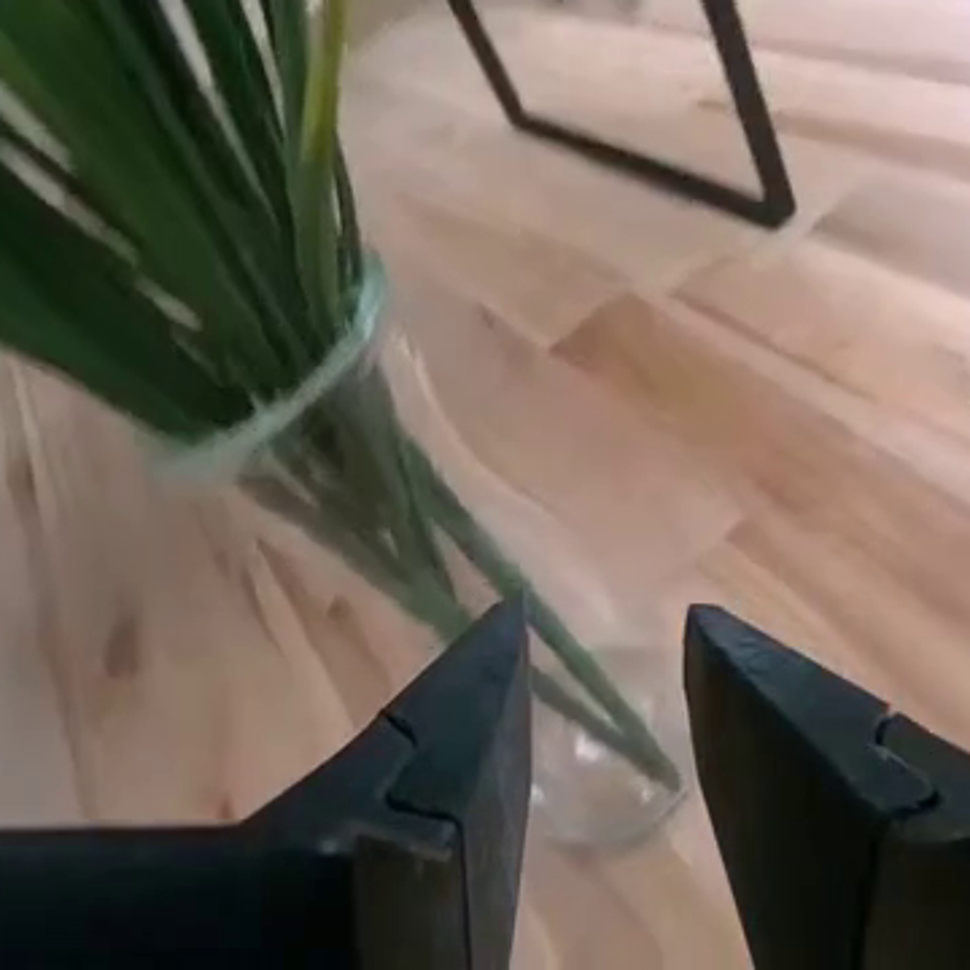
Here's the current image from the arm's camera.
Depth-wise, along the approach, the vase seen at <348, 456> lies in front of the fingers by 2.4 centimetres.
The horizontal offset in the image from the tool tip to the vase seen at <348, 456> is 3.8 centimetres to the left.
